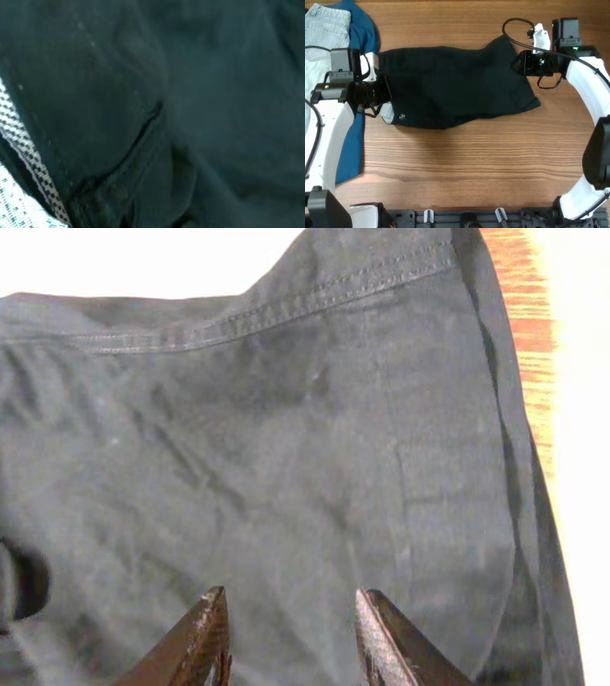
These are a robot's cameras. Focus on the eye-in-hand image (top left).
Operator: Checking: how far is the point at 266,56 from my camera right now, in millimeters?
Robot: 317
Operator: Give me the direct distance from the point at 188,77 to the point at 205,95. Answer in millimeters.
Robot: 24
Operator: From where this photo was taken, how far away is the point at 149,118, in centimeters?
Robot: 24.6
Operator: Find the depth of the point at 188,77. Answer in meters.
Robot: 0.273
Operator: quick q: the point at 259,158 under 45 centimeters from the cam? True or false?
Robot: true
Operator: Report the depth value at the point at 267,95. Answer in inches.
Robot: 12.7
